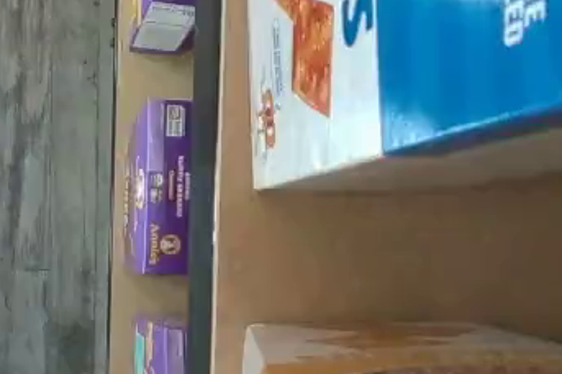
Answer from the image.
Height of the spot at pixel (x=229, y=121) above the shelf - 0.0 centimetres
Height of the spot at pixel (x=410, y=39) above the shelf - 15.2 centimetres
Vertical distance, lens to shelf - 32.2 centimetres
